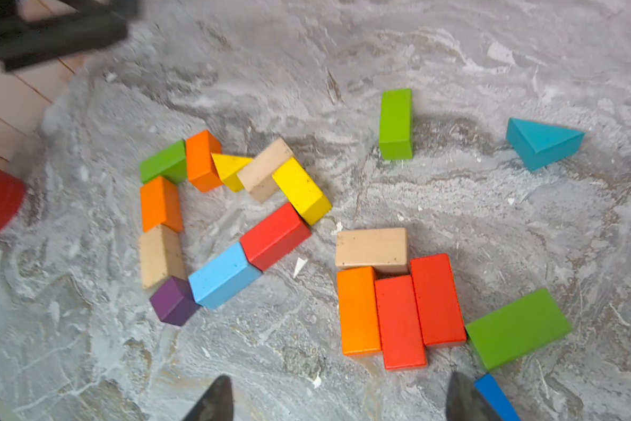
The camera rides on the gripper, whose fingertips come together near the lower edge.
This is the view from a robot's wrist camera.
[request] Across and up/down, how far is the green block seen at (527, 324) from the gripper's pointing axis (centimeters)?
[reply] 12.3cm right / 9.3cm down.
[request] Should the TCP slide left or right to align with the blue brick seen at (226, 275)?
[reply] Left.
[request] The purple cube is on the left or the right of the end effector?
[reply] Left.
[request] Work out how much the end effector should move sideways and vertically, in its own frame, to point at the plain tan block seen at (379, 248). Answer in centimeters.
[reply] 2.8cm right / 8.2cm down.
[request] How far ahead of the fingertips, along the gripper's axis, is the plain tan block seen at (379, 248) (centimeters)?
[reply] 18.1cm.
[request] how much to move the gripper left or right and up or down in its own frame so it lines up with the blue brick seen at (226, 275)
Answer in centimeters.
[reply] 10.8cm left / 12.0cm down.
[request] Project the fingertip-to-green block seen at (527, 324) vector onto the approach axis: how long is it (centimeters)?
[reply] 11.6cm.
